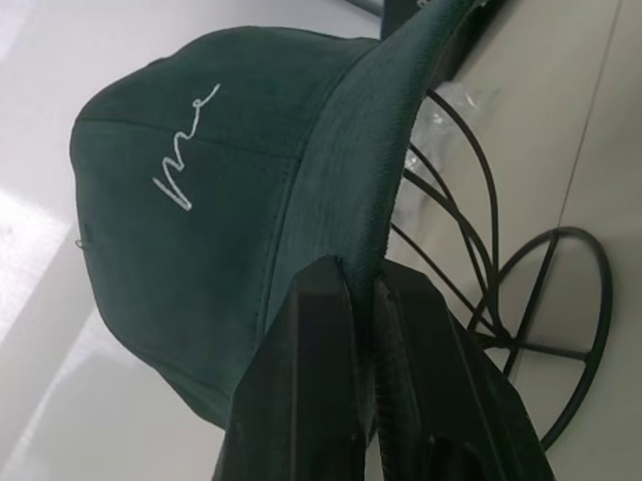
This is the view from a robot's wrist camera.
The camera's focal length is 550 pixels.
### Distance of the surface at (218,63) from the lens, in inches?
~7.7 inches.

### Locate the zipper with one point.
This photo doesn't show any zipper.

### What distance separates the hat stand seen at (531,315) from the camera, in inches?
~10.8 inches.

